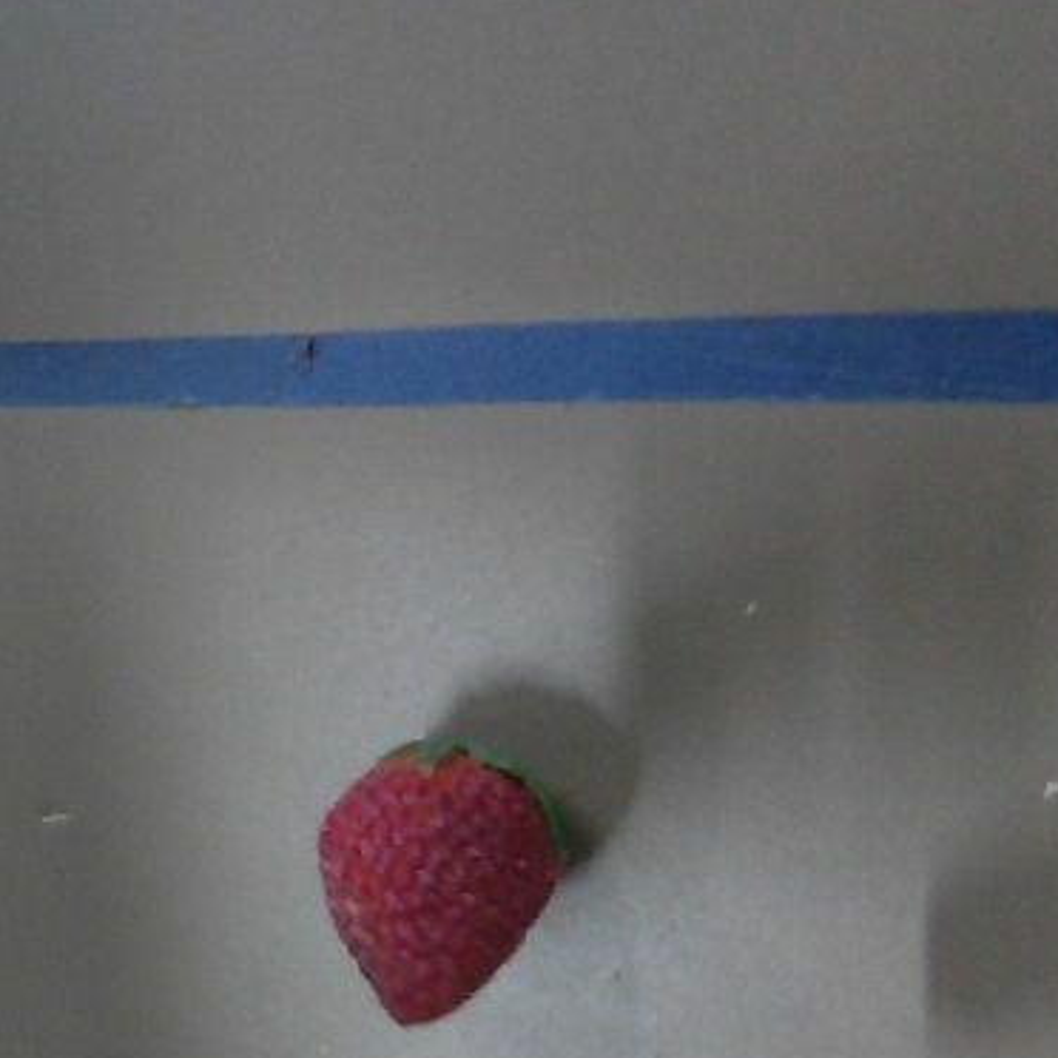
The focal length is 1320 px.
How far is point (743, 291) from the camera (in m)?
0.156
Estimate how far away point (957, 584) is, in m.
0.153
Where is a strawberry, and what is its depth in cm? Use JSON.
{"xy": [439, 851], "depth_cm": 16.7}
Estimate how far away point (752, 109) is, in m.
0.152
